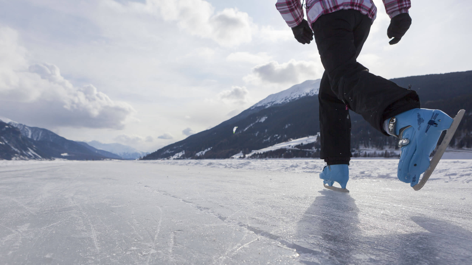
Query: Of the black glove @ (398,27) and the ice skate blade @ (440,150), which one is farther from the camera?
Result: The black glove
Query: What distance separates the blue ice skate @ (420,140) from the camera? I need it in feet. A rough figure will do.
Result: 3 ft
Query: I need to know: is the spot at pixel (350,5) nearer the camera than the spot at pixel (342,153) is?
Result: Yes
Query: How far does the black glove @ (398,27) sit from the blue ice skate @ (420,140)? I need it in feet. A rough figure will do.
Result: 2 ft
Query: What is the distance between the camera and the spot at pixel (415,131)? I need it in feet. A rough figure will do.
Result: 3 ft
